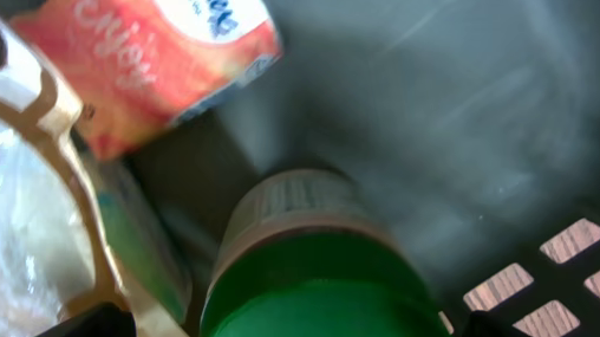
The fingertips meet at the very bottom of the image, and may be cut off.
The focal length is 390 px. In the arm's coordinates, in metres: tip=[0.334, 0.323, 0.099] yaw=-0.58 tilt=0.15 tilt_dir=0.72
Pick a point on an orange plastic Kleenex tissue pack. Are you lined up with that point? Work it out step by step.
Orange plastic Kleenex tissue pack: at (156, 41)
Going straight down, the gripper lands at: (289, 326)
Offset right in the image: about -0.040 m
Offset up in the image: about 0.068 m
Image right, in the arm's axes = (cos(yaw), sin(yaw)) = (cos(-0.58), sin(-0.58)) = (0.836, -0.548)
Image up, in the arm's axes = (-sin(yaw), cos(yaw)) = (0.548, 0.836)
Move = offset right * image right + offset up * image up = -0.040 * (0.836, -0.548) + 0.068 * (0.548, 0.836) = (0.004, 0.079) m
New position = tip + move = (0.334, 0.323) + (0.004, 0.079) = (0.338, 0.402) m
Length of the move = sqrt(0.004^2 + 0.079^2) = 0.079 m
Lined up (within 0.02 m)? 0.079 >= 0.02, so no
